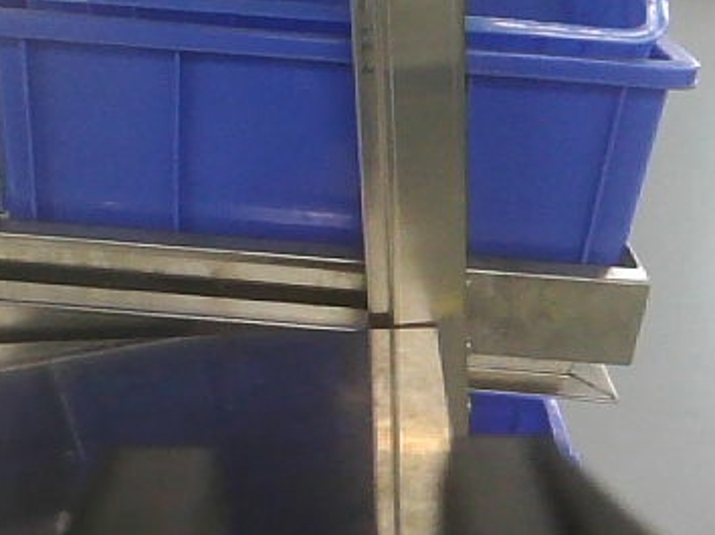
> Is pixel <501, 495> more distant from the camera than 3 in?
Yes
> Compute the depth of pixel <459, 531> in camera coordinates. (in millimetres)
Around 99 mm
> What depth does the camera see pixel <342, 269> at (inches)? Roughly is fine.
Around 26 in
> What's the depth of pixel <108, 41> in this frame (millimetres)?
Around 615 mm
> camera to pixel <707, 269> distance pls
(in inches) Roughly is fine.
Around 86 in
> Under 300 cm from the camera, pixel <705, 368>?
Yes
